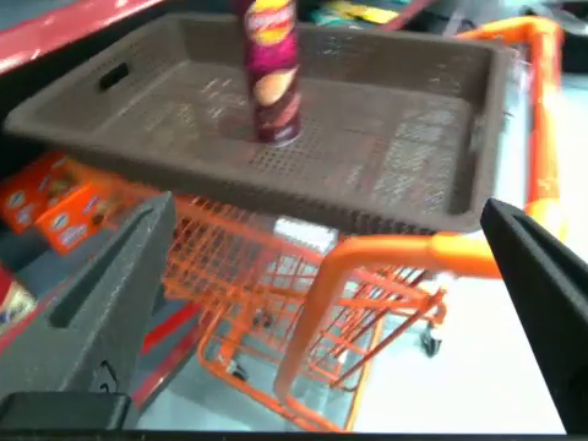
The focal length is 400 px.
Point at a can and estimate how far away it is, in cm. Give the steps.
Position in the image: (276, 123)
Edges: (247, 72), (298, 70)
Size in the image = sqrt((298 - 247)^2 + (72 - 70)^2) = 51 px
True size ≈ 6.0 cm
Depth = focal length * true size / size in the image = 400 * 6.0 / 51 = 47.1 cm
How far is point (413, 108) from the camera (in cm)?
53.4
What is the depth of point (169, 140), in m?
0.52
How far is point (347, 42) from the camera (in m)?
0.56
